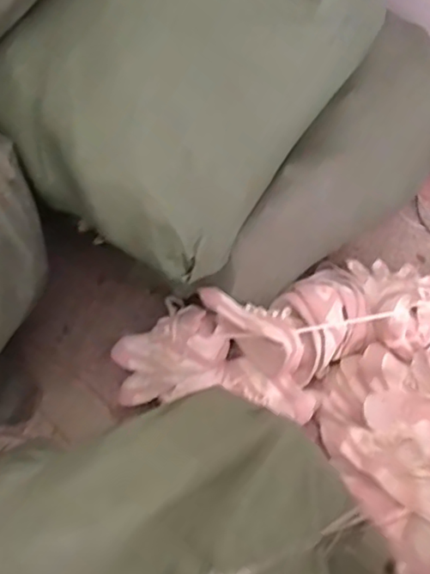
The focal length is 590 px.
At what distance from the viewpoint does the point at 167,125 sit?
103.1cm

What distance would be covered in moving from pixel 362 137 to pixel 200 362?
0.575 meters

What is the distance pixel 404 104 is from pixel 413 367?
1.786ft

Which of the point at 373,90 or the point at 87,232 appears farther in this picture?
the point at 87,232

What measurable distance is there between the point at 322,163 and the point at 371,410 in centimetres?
50.9

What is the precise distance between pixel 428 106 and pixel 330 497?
0.808 meters

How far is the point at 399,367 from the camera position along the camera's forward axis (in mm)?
1194

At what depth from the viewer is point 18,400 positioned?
1.281 meters

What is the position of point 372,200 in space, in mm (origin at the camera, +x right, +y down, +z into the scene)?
(344, -187, 1256)

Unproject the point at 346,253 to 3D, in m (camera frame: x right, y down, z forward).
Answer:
(0.317, -0.080, 1.406)

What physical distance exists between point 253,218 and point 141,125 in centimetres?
28.0

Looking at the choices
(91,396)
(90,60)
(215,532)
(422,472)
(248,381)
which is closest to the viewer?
(422,472)

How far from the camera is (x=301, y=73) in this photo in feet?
3.520

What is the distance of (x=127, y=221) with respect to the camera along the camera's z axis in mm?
1006

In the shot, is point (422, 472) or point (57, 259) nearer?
point (422, 472)

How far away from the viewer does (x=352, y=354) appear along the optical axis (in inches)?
49.38

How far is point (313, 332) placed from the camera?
1199 millimetres

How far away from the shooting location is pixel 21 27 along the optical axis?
1042 mm

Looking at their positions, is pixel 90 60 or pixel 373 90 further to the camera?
pixel 373 90

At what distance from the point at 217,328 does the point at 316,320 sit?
0.667ft

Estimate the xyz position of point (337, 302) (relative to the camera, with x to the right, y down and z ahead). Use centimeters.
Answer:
(25.6, 3.1, 122.0)

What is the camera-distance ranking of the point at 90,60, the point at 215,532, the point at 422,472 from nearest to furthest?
the point at 422,472 → the point at 215,532 → the point at 90,60

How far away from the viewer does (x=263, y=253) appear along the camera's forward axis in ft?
3.872
